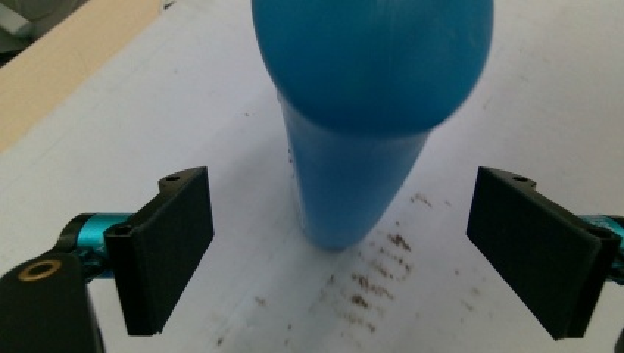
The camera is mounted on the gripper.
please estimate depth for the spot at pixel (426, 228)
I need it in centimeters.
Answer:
20.8 cm.
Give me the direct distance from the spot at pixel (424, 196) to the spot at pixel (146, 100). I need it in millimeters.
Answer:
217 mm.
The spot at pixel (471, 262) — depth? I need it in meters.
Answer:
0.201 m.
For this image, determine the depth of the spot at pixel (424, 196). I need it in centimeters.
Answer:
21.6 cm.
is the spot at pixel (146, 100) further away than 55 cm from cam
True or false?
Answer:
False.
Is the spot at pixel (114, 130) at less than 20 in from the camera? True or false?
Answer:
True.
